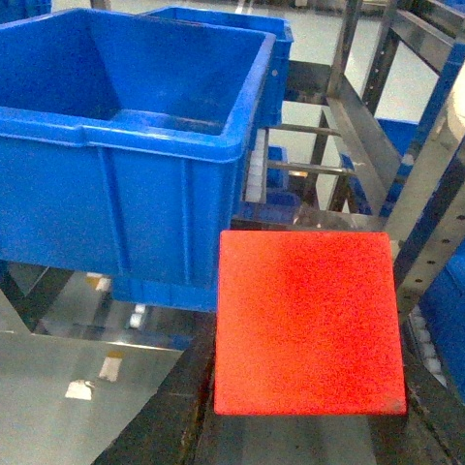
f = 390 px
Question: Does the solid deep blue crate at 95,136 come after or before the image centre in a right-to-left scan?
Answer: After

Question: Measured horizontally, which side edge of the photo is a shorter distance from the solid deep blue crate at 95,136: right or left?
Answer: Left

